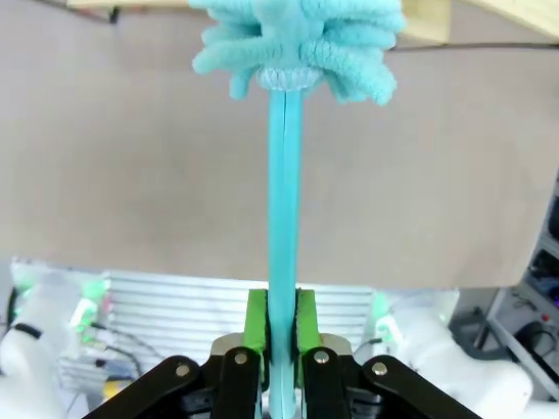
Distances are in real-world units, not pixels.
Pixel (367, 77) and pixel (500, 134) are 57.2cm apart.
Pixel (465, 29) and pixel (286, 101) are 53.8cm apart.
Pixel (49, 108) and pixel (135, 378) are 67.6cm apart.
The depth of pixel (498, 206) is 61.2cm.
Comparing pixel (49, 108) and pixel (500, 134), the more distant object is pixel (500, 134).
